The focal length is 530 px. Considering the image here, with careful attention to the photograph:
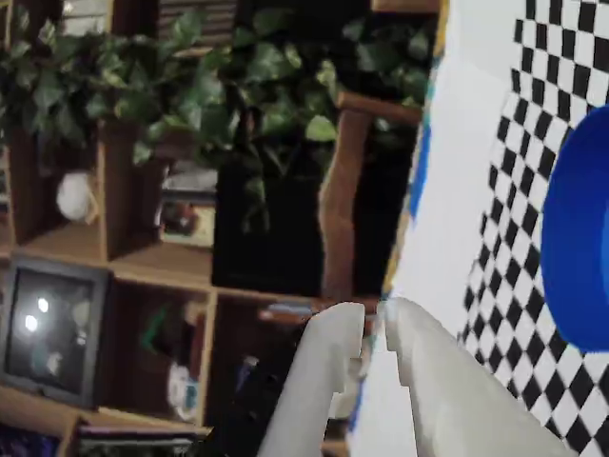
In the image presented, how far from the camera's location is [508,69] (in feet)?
1.254

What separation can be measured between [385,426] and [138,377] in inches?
54.37

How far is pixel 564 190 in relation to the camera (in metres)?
0.234

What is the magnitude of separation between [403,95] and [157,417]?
143.6 centimetres

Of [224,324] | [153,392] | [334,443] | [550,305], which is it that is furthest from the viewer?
[153,392]

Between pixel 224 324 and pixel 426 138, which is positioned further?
pixel 224 324

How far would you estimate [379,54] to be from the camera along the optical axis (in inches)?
39.71

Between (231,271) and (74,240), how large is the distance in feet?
2.628

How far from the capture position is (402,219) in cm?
69.0

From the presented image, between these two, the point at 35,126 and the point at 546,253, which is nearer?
the point at 546,253

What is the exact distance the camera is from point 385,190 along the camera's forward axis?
1163 millimetres

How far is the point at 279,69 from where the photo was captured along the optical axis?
986 millimetres

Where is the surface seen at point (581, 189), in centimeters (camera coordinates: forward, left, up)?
(23.5, -11.9, 1.7)

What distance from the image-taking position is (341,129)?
0.880 metres

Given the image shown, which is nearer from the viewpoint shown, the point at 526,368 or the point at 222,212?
the point at 526,368

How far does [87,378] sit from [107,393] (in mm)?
144

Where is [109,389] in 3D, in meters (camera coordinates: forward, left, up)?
(1.690, 0.874, -0.621)

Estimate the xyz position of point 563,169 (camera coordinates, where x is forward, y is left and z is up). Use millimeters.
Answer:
(228, -106, 26)

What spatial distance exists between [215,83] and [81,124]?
40.9 centimetres

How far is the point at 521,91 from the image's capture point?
36.2 cm

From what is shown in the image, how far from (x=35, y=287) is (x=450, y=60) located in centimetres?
165.5

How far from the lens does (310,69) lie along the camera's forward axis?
40.25 inches

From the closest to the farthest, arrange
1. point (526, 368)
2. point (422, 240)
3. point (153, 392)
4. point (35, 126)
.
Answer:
point (526, 368) → point (422, 240) → point (35, 126) → point (153, 392)
